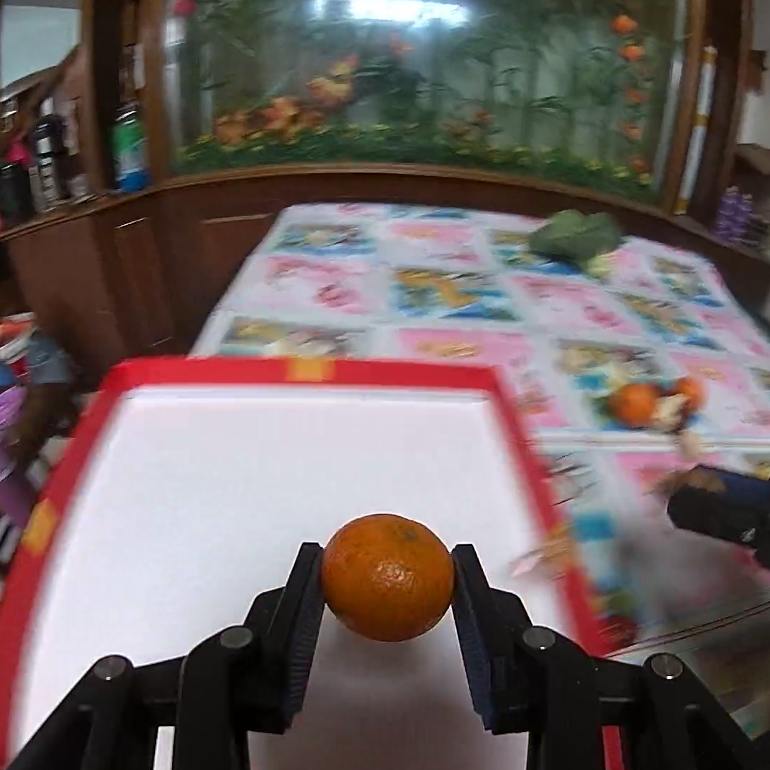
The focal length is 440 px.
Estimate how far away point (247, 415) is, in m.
0.264
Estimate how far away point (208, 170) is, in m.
1.108
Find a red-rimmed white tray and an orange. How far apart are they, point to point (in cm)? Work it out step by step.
Red-rimmed white tray: at (186, 492), depth ≈ 21.7 cm
Orange: at (386, 568), depth ≈ 10.0 cm
Offset in the image plane ≈ 10.8 cm
Depth offset = 21.7 - 10.0 = 11.7 cm
Straight-line distance = √(offset in the image plane² + depth offset²) = √(10.8² + 11.7²) = 15.9 cm
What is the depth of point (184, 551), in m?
0.191
